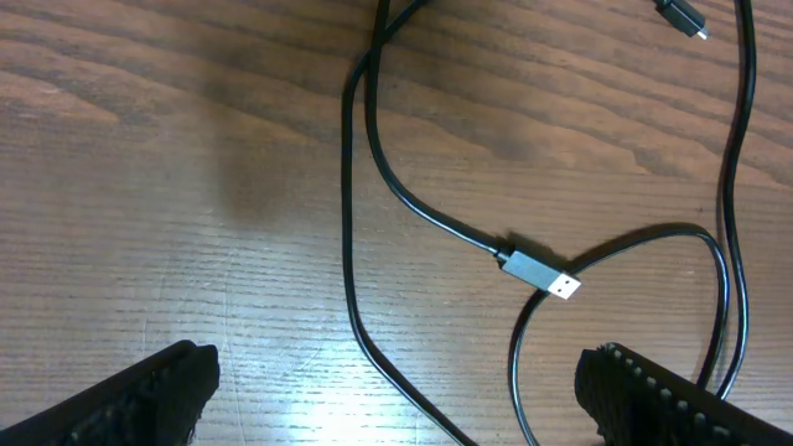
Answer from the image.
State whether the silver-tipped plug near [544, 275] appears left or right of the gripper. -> right
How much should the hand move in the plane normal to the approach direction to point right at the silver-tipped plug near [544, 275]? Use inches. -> right 2.8 and down 1.5
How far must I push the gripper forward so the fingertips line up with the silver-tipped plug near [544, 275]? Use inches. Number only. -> 3.8
